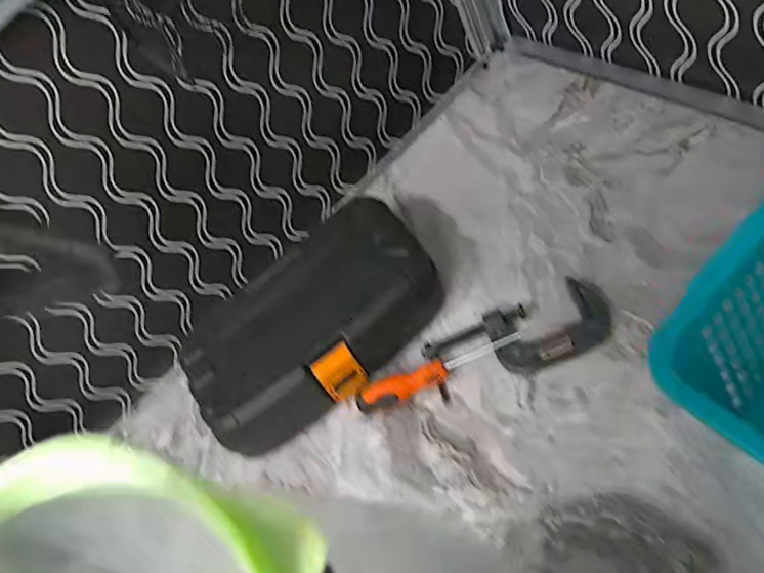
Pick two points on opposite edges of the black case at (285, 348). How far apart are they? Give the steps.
Real size ≈ 24.3 cm
Opposite edges: (203, 413), (419, 243)
Apparent size = √((419 − 203)² + (413 − 243)²) = 275 px
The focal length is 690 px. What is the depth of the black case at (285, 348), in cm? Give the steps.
Depth = focal length × real size ÷ apparent size = 690 × 24.3 ÷ 275 = 61.0 cm
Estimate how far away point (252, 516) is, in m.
0.09
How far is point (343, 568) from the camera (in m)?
0.38
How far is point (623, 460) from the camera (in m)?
0.50
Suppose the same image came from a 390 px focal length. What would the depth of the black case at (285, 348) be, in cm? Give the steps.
Depth = focal length × real size ÷ apparent size = 390 × 24.3 ÷ 275 = 34.5 cm
